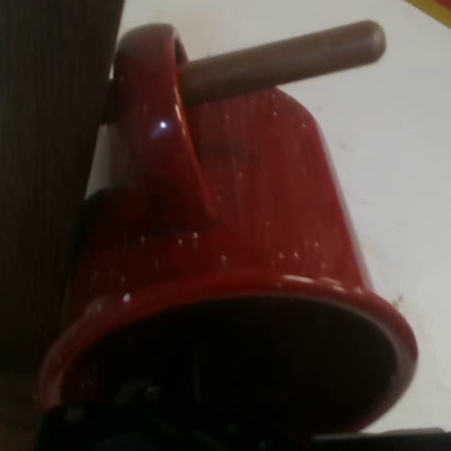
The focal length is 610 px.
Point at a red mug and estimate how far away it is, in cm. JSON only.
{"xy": [221, 288], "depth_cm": 12.8}
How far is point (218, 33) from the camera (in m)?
0.41
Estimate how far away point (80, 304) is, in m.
0.14
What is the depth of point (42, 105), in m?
0.12
